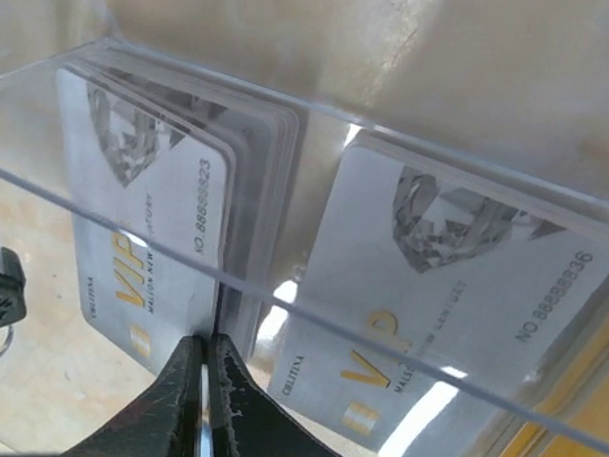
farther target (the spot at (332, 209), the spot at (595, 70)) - the spot at (332, 209)
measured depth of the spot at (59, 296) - 205 millimetres
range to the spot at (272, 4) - 122 millimetres
